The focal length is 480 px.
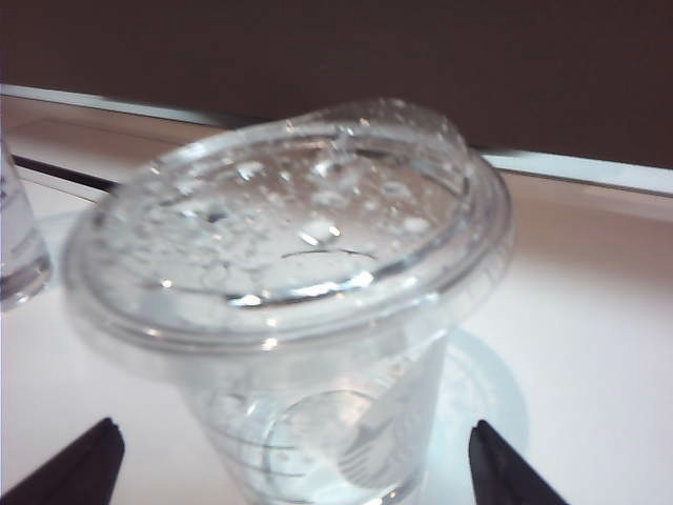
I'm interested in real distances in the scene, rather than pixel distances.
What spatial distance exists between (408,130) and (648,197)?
0.528 feet

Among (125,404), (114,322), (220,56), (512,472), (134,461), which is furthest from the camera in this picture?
(220,56)

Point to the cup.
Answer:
(305, 317)

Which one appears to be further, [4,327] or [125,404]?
[4,327]

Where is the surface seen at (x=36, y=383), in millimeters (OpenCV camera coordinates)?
(-138, 60, 217)

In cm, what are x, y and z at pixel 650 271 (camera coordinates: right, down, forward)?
(15.4, 1.0, 24.0)

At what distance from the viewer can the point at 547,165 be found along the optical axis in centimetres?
33.8

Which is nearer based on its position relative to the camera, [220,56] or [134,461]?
[134,461]

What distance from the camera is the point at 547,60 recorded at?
0.916ft

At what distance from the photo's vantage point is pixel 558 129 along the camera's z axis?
11.73 inches

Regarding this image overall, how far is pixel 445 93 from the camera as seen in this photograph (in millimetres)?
323

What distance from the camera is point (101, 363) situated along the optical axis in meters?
0.224

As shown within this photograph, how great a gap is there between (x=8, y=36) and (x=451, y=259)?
2.032ft

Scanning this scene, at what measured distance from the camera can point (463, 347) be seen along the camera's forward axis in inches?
8.27

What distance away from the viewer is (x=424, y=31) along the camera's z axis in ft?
1.010

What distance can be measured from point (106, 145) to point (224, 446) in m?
0.387

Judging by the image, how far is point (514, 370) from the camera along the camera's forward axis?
0.648ft

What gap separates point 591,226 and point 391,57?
6.70 inches
